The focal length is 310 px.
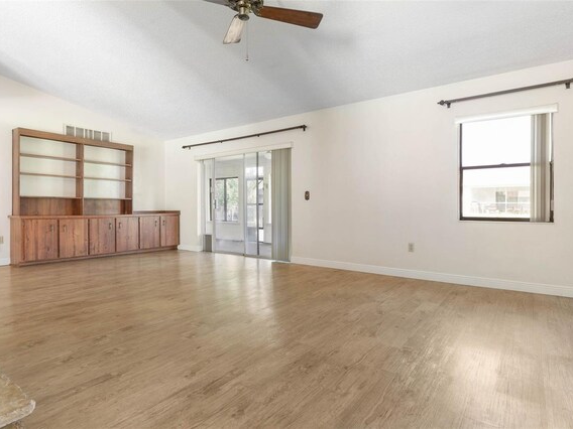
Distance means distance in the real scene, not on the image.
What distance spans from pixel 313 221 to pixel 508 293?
2.96 metres

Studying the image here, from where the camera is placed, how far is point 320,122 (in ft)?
17.8

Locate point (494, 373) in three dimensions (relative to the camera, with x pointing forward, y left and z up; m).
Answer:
(1.90, -1.26, -0.96)

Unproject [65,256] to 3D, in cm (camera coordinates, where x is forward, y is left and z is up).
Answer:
(586, 412, -78)

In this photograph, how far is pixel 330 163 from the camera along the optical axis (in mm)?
5314

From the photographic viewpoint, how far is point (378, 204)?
482cm

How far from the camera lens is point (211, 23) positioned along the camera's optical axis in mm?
3676

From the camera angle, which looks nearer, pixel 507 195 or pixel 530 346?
pixel 530 346

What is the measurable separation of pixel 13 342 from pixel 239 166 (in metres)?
6.23

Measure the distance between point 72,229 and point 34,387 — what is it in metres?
4.99

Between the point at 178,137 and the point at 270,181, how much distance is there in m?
3.08

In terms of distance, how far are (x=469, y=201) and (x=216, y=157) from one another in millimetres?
5072

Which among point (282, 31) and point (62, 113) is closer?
point (282, 31)

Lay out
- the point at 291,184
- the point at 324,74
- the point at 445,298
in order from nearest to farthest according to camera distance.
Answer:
the point at 445,298, the point at 324,74, the point at 291,184

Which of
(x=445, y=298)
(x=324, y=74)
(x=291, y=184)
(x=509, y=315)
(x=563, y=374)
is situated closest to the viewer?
(x=563, y=374)

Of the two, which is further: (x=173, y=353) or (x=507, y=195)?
(x=507, y=195)

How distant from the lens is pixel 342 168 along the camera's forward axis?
204 inches

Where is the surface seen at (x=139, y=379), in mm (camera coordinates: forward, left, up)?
(1829, 854, -959)

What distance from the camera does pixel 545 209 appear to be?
3668 mm

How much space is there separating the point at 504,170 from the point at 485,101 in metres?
0.92

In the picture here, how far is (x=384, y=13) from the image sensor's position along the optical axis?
3143 mm

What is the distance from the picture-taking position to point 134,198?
7511 millimetres

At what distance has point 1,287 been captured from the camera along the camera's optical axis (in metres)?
3.98
